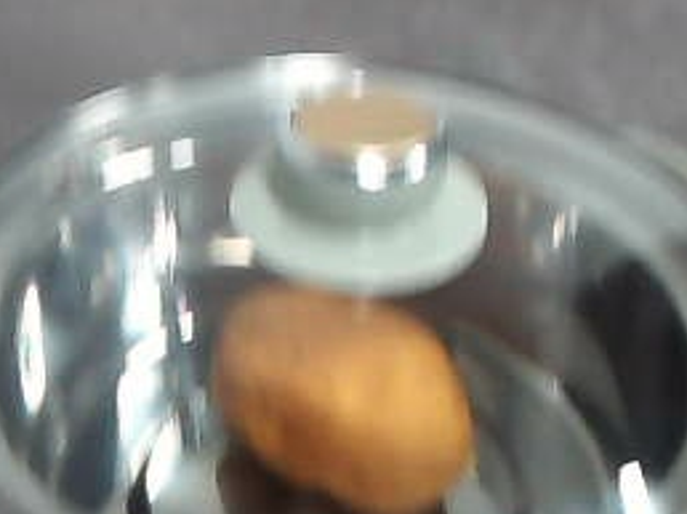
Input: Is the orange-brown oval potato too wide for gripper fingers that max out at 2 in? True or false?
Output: true
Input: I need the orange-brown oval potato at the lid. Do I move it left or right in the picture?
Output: right
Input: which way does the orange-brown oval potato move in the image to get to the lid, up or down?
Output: up
